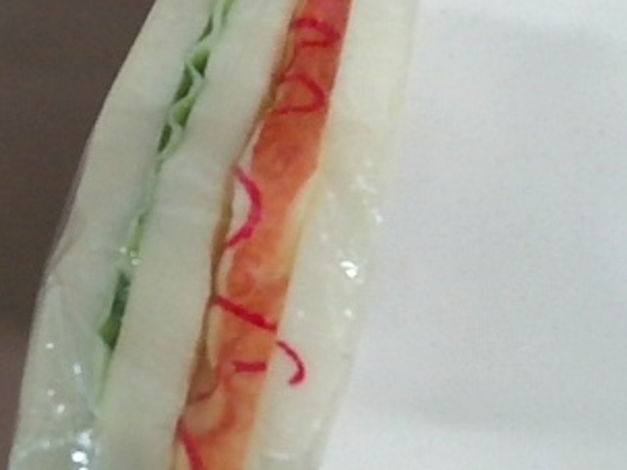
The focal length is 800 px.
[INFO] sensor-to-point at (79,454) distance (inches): 5
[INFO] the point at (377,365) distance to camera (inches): 12
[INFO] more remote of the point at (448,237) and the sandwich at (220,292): point at (448,237)
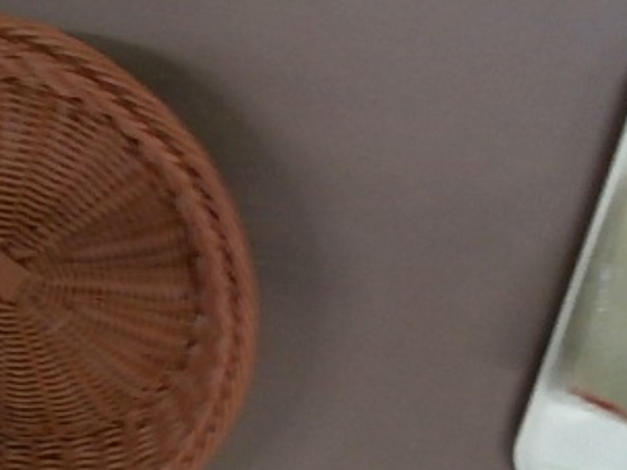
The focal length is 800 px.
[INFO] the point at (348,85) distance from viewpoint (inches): 16
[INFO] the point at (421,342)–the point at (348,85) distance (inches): 6
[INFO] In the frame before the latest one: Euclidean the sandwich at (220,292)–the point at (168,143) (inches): 1
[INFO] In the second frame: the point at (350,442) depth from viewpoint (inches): 19
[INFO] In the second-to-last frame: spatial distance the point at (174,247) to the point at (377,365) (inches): 8
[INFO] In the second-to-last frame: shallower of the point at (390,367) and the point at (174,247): point at (174,247)
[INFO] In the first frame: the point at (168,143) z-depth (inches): 5
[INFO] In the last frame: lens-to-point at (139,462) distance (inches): 17
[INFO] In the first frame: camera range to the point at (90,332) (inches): 5
